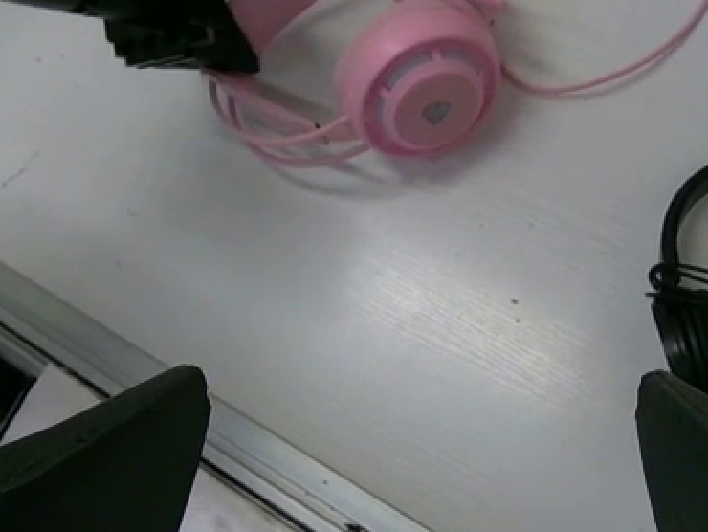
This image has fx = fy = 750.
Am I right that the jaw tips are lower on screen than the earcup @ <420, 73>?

yes

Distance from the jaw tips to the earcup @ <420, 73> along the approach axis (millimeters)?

291

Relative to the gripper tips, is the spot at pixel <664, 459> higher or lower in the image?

lower

